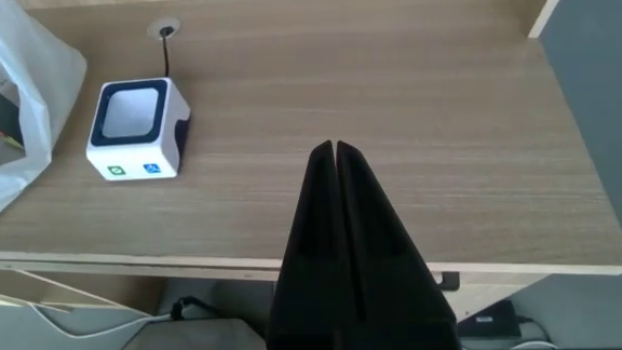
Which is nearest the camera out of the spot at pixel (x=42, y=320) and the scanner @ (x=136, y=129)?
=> the scanner @ (x=136, y=129)
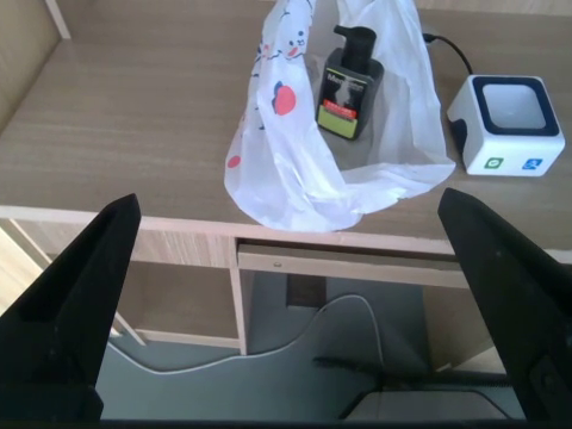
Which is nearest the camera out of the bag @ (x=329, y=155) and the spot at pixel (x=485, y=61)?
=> the bag @ (x=329, y=155)
